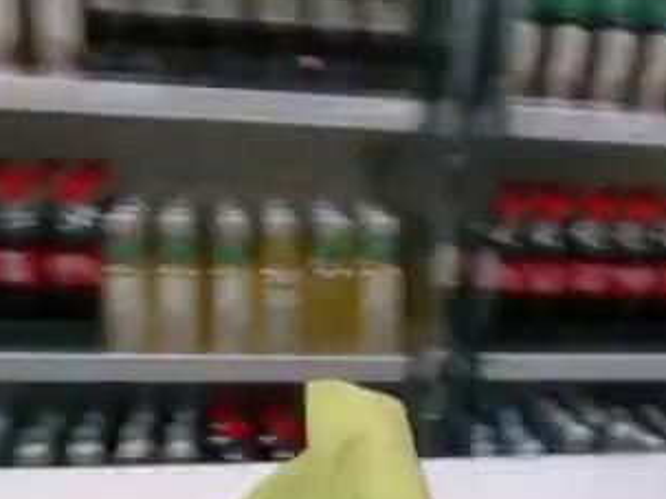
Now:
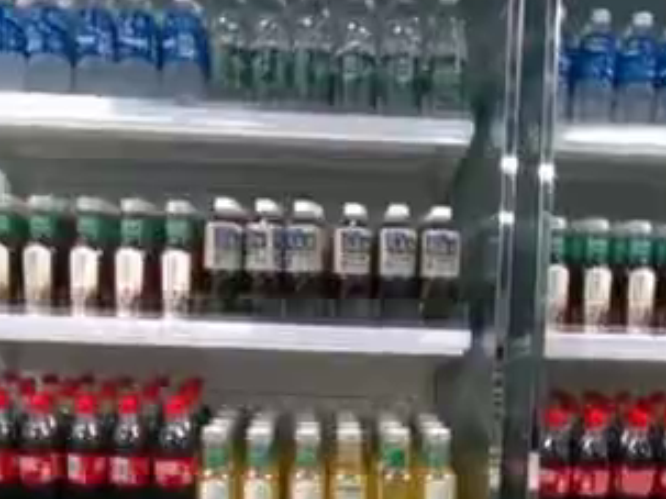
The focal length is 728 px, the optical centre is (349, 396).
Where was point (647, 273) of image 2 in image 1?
[622, 36]
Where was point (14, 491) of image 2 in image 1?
out of view
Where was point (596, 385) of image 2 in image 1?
[554, 169]
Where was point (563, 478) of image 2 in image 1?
[514, 274]
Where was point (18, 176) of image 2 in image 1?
out of view
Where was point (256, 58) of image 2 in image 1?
out of view
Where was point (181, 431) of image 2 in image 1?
[82, 220]
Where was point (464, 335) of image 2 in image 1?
[413, 106]
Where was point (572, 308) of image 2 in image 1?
[539, 77]
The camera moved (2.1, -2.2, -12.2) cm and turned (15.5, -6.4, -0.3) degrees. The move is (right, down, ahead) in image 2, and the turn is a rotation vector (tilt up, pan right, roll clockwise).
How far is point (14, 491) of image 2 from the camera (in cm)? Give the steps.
Match in image 1: out of view, so can't triangulate
Depth ≈ 116.1 cm
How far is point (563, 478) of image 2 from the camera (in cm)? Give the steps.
Match in image 1: (514, 274)
Lens distortion: small
Without the rotation = (514, 274) rotated by (-15.5, 6.4, 0.3) degrees = (601, 473)
Parallax in x = 601 - 563 = 38 px
Pixels from centre = 601 - 349 = 252 px
Depth = (focal length · move right - pixels from centre · move ahead) / parallax = (728 · 2.1 - 252 · (-12.2)) / 38 = (1528.8 - (-3074.4)) / 38 = 4603.2 / 38 = 121.1 cm
